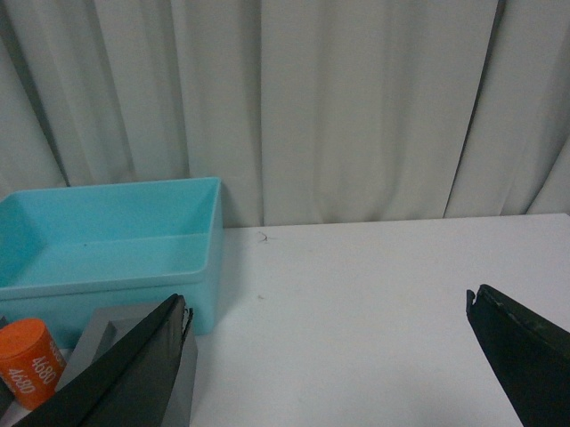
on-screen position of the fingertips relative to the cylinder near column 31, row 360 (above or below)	Above
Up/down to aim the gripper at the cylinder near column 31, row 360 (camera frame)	Down
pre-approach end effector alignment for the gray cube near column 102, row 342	17.4 cm left; 18.8 cm down
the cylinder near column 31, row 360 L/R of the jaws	Left
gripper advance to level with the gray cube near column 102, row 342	14.2 cm
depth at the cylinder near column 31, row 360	31.5 cm
